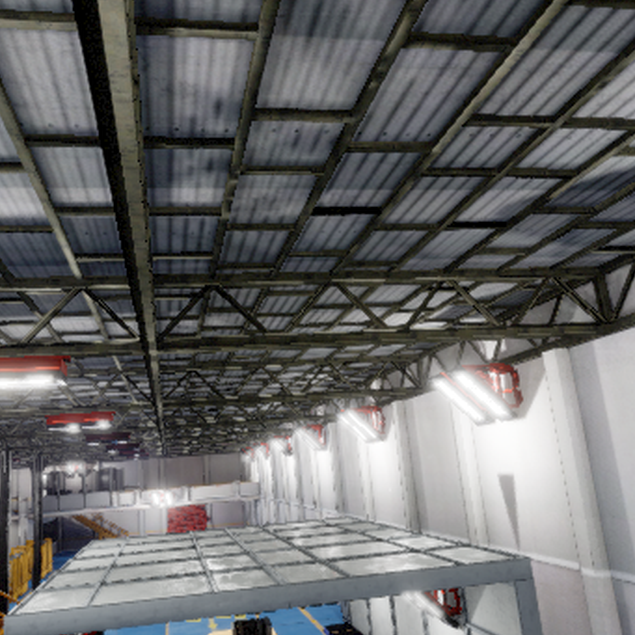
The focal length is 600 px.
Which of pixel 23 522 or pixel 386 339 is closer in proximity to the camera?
pixel 386 339

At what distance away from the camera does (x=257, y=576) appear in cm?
988

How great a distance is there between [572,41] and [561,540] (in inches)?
388

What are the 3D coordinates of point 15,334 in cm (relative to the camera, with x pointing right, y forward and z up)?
(-594, 1121, -35)

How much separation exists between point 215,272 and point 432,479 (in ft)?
35.9

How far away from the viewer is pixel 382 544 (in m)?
12.7

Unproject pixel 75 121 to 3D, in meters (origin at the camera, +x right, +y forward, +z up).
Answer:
(-2.03, 4.85, 1.62)

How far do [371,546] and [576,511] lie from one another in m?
4.04

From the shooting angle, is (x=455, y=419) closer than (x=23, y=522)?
Yes

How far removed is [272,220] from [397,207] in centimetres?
151

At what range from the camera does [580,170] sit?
6.77m

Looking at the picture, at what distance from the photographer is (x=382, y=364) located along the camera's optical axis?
62.5 ft

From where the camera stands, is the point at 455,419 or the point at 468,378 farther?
the point at 455,419

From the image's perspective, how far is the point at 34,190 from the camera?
588cm

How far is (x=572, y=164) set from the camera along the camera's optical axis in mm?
6711

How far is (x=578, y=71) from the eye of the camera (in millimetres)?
5067

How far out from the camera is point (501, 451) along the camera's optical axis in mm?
13632

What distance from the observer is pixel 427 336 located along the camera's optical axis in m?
9.54

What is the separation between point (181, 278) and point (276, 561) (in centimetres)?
600

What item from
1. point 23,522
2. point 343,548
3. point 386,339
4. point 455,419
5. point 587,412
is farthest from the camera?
point 23,522

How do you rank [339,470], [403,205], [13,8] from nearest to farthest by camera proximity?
[13,8]
[403,205]
[339,470]

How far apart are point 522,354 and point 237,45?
10.2 metres

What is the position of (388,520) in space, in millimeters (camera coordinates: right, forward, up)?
(2346, 20473, -6995)
